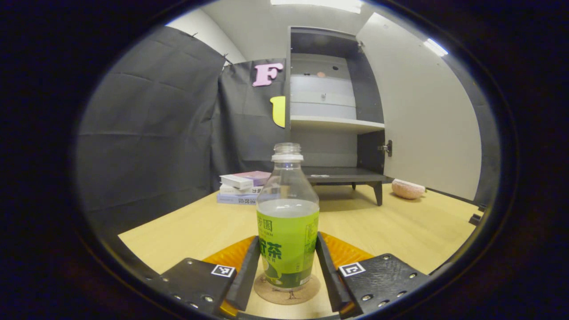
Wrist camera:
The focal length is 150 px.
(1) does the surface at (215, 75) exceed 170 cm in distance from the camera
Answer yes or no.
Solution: no
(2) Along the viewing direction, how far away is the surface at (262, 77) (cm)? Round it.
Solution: about 112 cm
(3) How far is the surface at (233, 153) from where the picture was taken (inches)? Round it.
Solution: about 41 in
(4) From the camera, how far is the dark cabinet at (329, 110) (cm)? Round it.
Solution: about 69 cm
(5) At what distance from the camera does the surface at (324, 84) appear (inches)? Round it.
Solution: about 27 in
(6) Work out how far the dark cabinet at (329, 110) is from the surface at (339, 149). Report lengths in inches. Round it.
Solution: about 10 in
